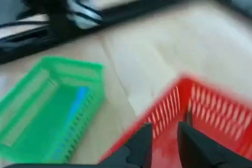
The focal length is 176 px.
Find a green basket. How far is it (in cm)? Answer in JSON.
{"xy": [31, 103], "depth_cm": 25.4}
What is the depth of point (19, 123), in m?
0.240
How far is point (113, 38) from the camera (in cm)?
37.3
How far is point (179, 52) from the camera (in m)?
0.332
